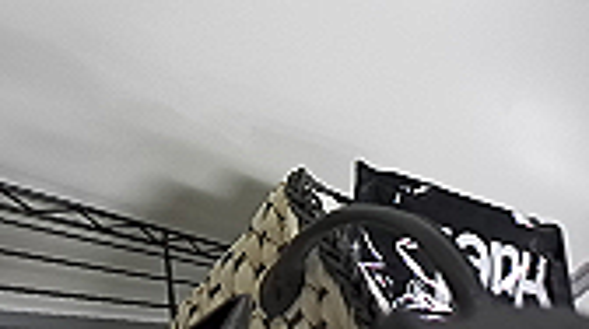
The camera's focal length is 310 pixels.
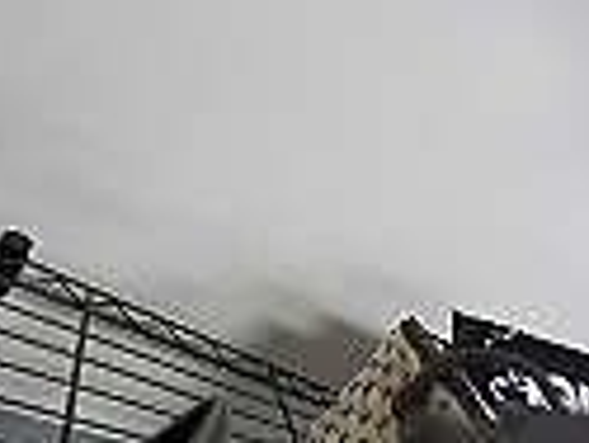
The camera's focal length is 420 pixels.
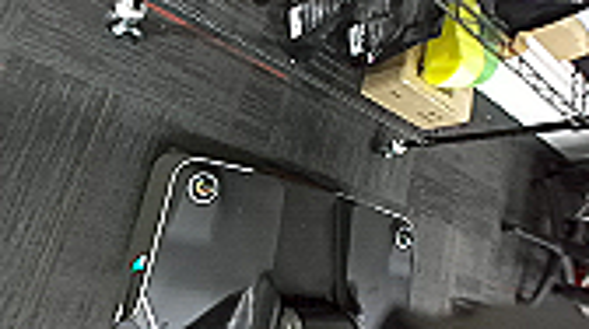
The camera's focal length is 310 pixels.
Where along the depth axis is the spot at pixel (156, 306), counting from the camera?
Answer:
19.6 inches
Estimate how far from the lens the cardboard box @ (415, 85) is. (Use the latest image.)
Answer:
29.9 inches
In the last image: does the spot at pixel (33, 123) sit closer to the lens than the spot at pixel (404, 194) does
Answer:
yes
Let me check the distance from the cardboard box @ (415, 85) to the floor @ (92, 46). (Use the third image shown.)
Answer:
30.2 inches
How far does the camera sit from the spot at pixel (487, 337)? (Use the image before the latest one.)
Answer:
17.2 inches
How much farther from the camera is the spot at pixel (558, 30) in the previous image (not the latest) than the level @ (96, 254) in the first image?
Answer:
5.7 inches
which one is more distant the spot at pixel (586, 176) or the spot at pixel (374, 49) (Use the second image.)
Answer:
the spot at pixel (586, 176)
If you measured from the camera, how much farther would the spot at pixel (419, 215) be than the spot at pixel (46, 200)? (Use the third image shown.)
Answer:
23.6 inches
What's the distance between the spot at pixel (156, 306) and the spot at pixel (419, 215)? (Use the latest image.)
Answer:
42.0 inches
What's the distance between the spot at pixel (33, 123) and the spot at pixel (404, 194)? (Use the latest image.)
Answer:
45.8 inches
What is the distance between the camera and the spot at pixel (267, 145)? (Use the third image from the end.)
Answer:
15.6 inches
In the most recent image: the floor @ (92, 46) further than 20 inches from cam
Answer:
yes
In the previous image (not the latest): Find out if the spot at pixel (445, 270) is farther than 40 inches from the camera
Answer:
no
